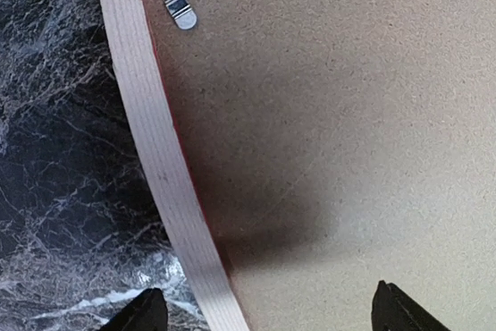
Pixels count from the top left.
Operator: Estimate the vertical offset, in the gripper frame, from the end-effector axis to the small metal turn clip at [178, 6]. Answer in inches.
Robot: Up by 3.6 inches
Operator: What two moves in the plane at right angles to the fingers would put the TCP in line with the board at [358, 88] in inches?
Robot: Right by 1.5 inches / up by 2.3 inches
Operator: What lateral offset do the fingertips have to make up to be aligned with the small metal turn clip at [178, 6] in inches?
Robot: Left by 1.4 inches
